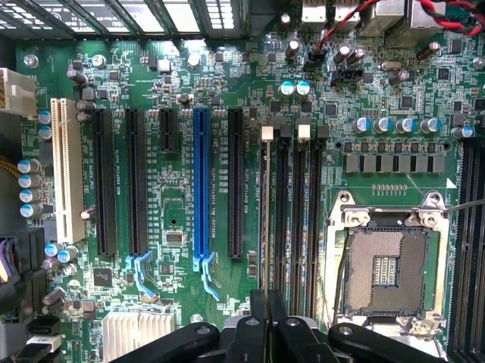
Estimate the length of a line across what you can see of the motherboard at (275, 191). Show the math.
Actual size ≈ 27.2 cm
Endpoints: (24, 196), (459, 188)
Size in the image = √((459 - 24)² + (196 - 188)²) = 435 px
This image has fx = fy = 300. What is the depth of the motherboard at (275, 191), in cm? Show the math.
Depth = focal length × actual size / size in the image = 300 × 27.2 / 435 = 18.8 cm
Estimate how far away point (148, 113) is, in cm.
18.6
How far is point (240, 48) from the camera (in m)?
0.181
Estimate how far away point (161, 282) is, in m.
0.196
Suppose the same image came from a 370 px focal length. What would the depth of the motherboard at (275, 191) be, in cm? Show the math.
Depth = focal length × actual size / size in the image = 370 × 27.2 / 435 = 23.1 cm
